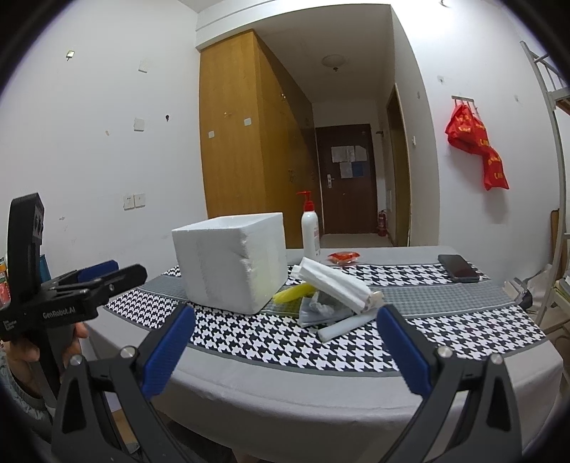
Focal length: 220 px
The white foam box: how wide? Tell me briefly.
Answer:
It measures about 232 mm.
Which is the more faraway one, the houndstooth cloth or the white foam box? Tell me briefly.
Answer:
The white foam box, it's more distant.
